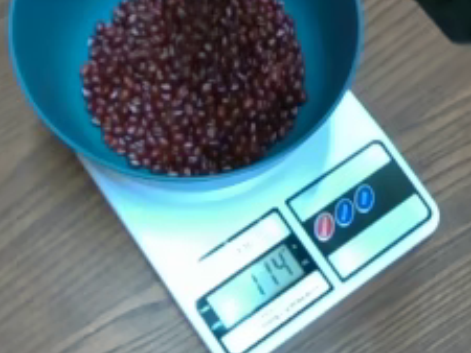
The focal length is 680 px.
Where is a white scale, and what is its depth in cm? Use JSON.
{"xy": [268, 245], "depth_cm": 37.6}
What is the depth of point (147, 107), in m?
0.36
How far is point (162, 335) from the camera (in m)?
0.38
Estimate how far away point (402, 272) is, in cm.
39.6
